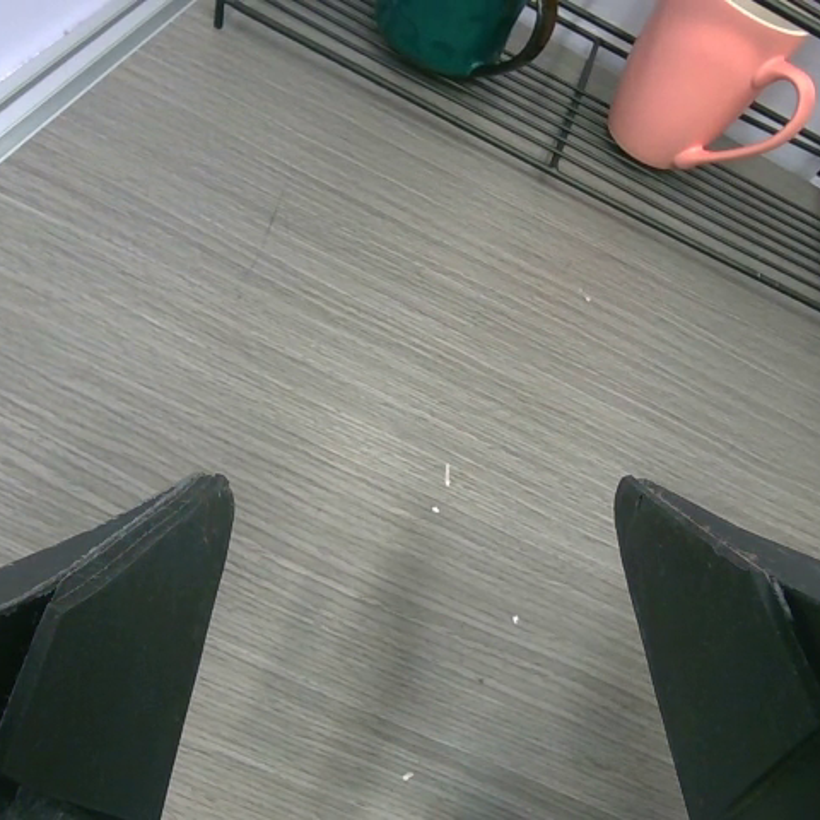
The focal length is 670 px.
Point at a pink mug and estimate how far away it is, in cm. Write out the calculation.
Pixel: (702, 58)
Edge pixels: (619, 84), (814, 84)
Apparent size = 814 - 619 = 195 px
True size: about 10.5 cm
Distance from the camera = focal length * true size / apparent size = 670 * 10.5 / 195 = 36.1 cm
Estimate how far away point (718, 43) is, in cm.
34.6
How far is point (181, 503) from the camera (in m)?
0.12
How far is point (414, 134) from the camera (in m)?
0.39
